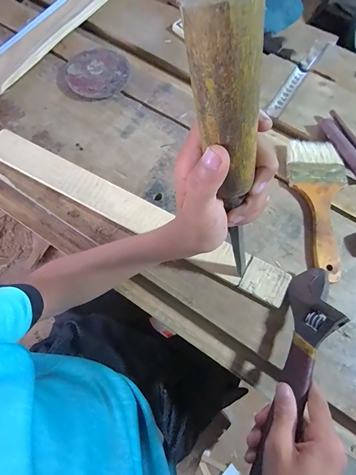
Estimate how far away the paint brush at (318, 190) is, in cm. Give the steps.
Edges: (330, 143), (330, 282)
Actual size across the line of sight ≈ 17.4 cm
Apparent size = 282 - 143 = 139 px
Focal length ≈ 270 px
Depth = focal length × actual size / apparent size = 270 × 17.4 / 139 = 33.8 cm
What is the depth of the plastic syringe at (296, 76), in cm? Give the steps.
Edges: (326, 42), (268, 116)
Actual size across the line of sight ≈ 14.7 cm
Apparent size = √((326 - 268)² + (116 - 42)²) = 94 px
Depth = focal length × actual size / apparent size = 270 × 14.7 / 94 = 42.2 cm
